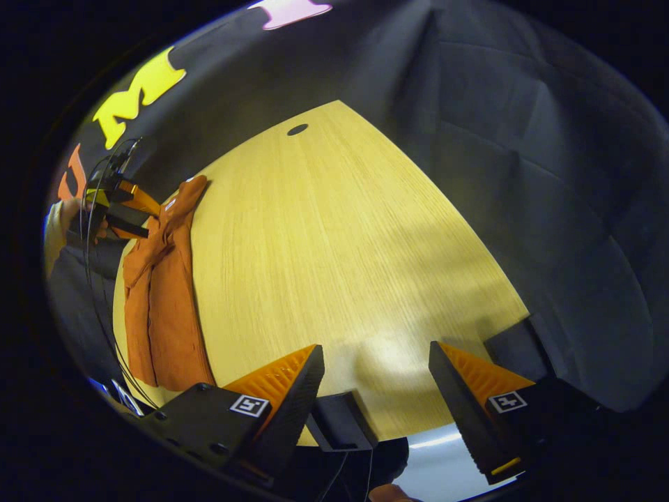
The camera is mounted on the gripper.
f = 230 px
[request] Estimate the extra distance from the camera to pixel (471, 201) compared with pixel (514, 346).
[reply] 49.1 centimeters.
[request] For this image, determine the depth of pixel (279, 191).
[reply] 35.5 centimeters.
[request] What's the depth of pixel (322, 285) in this frame?
[reply] 23.6 centimeters.
[request] please estimate depth for pixel (459, 360)
[reply] 10.0 centimeters.
[request] Let me check the distance from pixel (459, 360) to pixel (336, 143).
[reply] 41.6 centimeters.
[request] Depth estimate for pixel (498, 383), please.
[reply] 6.7 centimeters.
[request] Range to pixel (336, 143)?
[reply] 37.7 centimeters.
